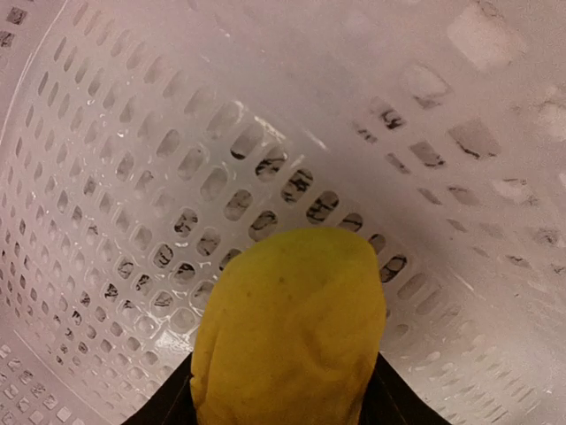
<question>hey which is further back, the point at (260, 189) or the point at (245, 381)</question>
<answer>point at (260, 189)</answer>
<question>Checking: how far is the point at (245, 381) from the point at (205, 231) in inches? Just the number.</question>
<answer>2.0</answer>
<question>Pick the farther one: the point at (39, 295) or the point at (31, 85).</question>
<answer>point at (39, 295)</answer>
<question>Range to the point at (205, 231) in inches? Just the number.</question>
<answer>3.9</answer>
<question>How far away does the point at (311, 197) sit from the point where this was shot in inches? Just the number.</question>
<answer>3.5</answer>
<question>How far away does the point at (312, 404) sit from the point where this was shot in inches? Just the number.</question>
<answer>2.5</answer>
